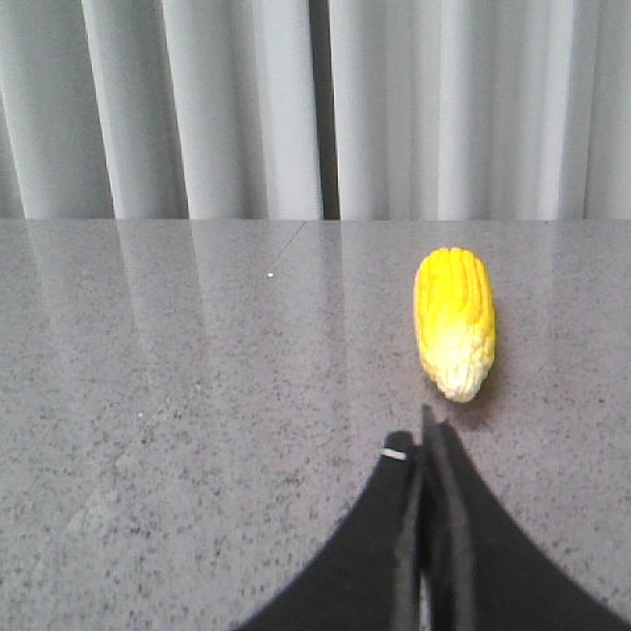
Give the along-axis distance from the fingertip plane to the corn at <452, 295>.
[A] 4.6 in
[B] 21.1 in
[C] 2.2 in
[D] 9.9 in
D
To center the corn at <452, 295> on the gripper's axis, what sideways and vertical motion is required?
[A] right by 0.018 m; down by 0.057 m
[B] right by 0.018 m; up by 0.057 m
A
